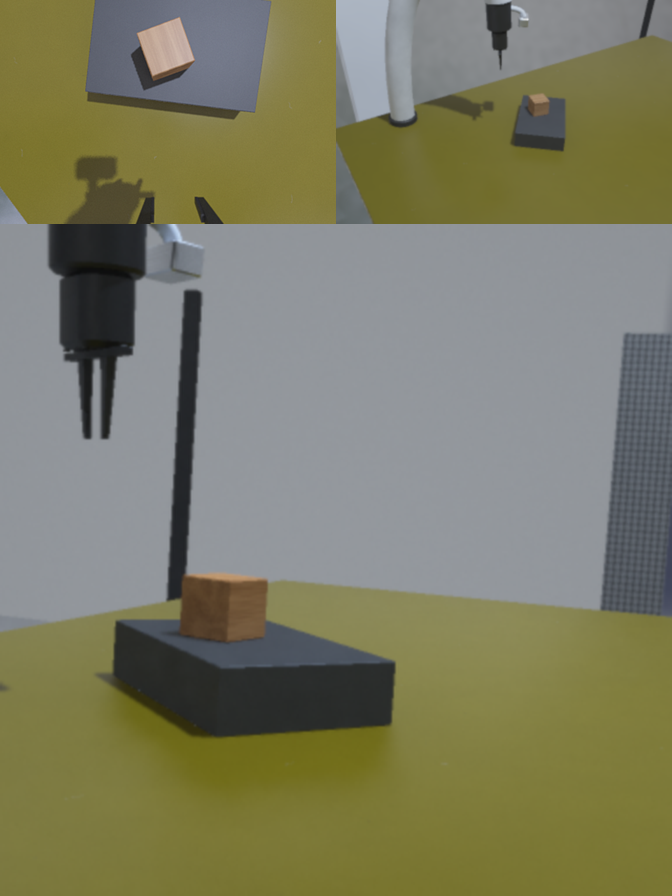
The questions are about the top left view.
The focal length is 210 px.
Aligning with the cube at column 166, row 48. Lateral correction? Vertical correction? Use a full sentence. Lining the jaws up with the cube at column 166, row 48 requires a translation of 0.0 centimeters to the left and 11.1 centimeters up.
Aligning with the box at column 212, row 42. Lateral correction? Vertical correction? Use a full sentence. Lining the jaws up with the box at column 212, row 42 requires a translation of 6.1 centimeters to the right and 13.0 centimeters up.
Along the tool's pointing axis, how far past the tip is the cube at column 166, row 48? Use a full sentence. The along-axis distance from the fingertips to the cube at column 166, row 48 works out to 10.6 centimeters.
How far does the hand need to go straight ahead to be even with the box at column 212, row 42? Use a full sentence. The box at column 212, row 42 lies ahead of the gripper tips, along the gripper axis, by 15.6 centimeters.
